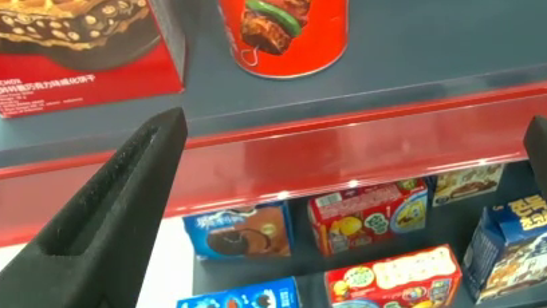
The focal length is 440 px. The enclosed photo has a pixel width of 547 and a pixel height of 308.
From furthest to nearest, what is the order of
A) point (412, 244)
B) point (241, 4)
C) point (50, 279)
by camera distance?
point (412, 244) > point (241, 4) > point (50, 279)

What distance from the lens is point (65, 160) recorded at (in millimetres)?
224

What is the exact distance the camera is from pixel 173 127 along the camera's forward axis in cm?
12.0

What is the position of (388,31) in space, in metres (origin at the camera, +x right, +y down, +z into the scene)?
(0.065, -0.070, 0.244)

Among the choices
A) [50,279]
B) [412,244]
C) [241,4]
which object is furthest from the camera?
[412,244]

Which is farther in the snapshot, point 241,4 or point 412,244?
point 412,244

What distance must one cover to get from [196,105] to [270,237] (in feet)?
1.111

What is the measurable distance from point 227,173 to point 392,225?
0.362 metres

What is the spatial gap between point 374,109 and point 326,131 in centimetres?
2.7

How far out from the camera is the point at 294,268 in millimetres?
550

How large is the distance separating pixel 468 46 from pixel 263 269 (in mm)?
403

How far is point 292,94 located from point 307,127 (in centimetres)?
2.2

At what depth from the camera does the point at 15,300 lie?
0.246ft

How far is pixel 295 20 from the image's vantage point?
20.6 cm

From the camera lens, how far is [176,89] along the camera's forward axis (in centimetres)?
23.5

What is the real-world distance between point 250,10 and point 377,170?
10.0 cm

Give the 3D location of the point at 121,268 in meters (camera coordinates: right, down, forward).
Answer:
(-0.030, 0.023, 0.092)

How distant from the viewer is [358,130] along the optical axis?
0.210 meters

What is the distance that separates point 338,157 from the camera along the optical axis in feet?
0.715

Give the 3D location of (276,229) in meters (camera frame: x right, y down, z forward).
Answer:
(0.005, 0.091, 0.530)

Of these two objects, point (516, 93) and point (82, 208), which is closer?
point (82, 208)

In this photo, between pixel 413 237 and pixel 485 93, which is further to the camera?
pixel 413 237

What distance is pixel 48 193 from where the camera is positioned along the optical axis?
0.225 meters
